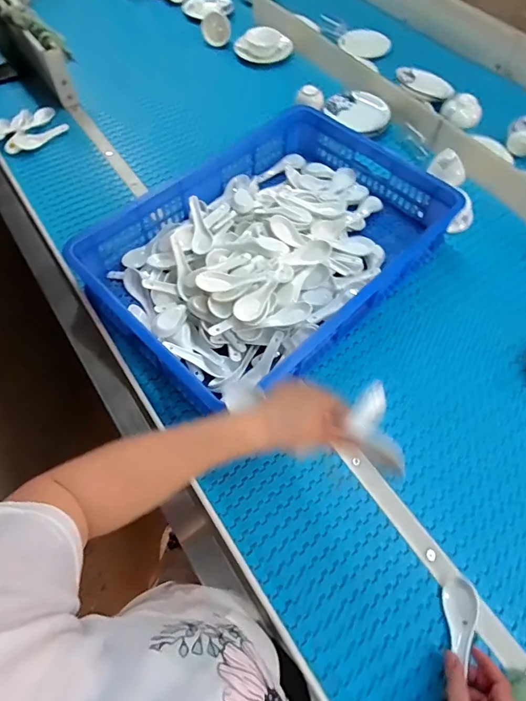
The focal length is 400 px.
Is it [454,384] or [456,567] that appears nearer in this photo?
[456,567]

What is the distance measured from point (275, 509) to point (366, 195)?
24.36 inches

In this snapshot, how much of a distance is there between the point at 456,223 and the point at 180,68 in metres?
0.876

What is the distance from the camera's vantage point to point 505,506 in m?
0.567

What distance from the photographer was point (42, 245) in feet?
2.448

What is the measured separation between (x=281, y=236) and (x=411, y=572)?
528mm

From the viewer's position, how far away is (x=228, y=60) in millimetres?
1126

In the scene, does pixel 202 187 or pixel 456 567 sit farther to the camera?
pixel 202 187

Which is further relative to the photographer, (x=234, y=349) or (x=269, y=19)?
(x=269, y=19)

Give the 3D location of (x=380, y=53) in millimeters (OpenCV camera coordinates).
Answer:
(339, -858, 1168)

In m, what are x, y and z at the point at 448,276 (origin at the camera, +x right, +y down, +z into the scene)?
(0.349, -0.139, 0.764)

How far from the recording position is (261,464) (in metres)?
0.585

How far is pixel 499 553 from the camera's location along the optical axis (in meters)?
0.537

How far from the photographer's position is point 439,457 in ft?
1.955

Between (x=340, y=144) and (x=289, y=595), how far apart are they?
2.693 feet

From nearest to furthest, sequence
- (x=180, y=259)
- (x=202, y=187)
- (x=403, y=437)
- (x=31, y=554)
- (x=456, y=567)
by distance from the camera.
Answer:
1. (x=31, y=554)
2. (x=456, y=567)
3. (x=403, y=437)
4. (x=180, y=259)
5. (x=202, y=187)

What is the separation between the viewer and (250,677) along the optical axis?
245 mm

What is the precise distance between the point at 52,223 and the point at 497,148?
98.2cm

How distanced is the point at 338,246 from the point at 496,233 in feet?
1.111

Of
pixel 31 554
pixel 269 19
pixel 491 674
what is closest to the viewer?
pixel 31 554

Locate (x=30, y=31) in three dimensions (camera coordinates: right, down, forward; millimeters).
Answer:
(-534, -731, 928)

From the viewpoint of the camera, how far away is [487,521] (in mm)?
556

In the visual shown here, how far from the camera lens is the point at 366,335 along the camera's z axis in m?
0.694
